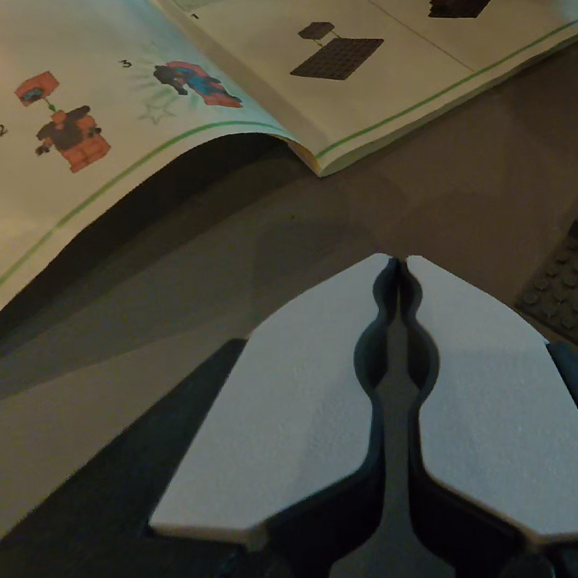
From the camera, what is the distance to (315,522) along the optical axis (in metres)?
0.067

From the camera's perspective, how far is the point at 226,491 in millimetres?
71

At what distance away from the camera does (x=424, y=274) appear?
0.368 ft

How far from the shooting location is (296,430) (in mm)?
78

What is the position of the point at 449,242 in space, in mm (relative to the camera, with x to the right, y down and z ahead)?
(67, -20, 197)

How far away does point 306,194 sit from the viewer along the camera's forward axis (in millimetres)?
224

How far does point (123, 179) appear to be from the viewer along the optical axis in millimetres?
183

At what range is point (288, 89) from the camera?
0.254m

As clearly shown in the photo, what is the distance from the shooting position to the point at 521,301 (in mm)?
176

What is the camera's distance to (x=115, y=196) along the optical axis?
0.181 m
